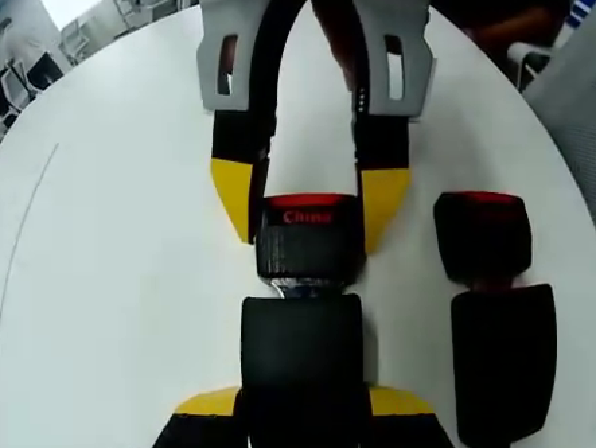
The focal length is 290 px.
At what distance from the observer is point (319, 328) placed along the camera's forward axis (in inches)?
4.10

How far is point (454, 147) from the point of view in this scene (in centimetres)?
18.3

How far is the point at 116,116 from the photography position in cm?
26.5

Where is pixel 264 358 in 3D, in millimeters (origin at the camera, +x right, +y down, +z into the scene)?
(-13, 52, 101)

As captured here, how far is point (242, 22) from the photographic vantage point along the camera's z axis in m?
0.094

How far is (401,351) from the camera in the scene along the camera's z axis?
0.415 feet

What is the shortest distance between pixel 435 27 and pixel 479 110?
0.624ft

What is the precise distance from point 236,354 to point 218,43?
150 mm

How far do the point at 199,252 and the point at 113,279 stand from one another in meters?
0.071

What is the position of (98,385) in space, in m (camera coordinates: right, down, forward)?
(-0.133, 0.103, 0.131)

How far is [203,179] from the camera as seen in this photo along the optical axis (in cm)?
19.4

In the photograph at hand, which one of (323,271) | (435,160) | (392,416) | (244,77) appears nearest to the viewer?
(392,416)

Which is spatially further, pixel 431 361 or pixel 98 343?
pixel 98 343

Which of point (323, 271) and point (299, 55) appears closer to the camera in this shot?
point (323, 271)

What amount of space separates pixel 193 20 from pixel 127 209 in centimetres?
41.7

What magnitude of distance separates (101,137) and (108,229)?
13.7 cm

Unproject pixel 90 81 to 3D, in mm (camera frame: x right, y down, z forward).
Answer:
(-367, -266, 363)

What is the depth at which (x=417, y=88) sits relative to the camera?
4.00 inches

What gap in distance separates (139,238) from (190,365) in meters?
0.096

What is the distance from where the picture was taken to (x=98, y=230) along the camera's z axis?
0.618 feet

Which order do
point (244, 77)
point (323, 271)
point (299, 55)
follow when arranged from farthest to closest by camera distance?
point (299, 55) → point (323, 271) → point (244, 77)

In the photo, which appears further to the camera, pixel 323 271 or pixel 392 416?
pixel 323 271

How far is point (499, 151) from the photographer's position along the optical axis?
178 millimetres
